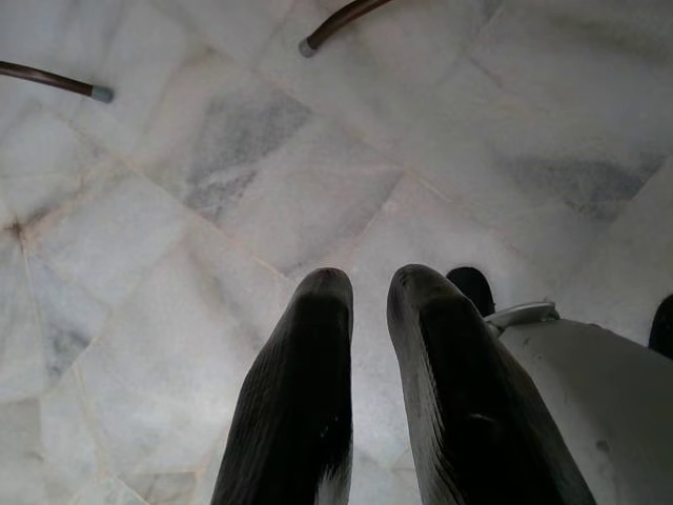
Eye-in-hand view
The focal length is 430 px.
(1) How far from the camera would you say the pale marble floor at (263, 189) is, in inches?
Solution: I'd estimate 27.9 inches.
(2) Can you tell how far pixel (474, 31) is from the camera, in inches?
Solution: Depth: 25.5 inches.
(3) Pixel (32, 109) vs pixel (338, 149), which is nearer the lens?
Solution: Pixel (338, 149) is in front.
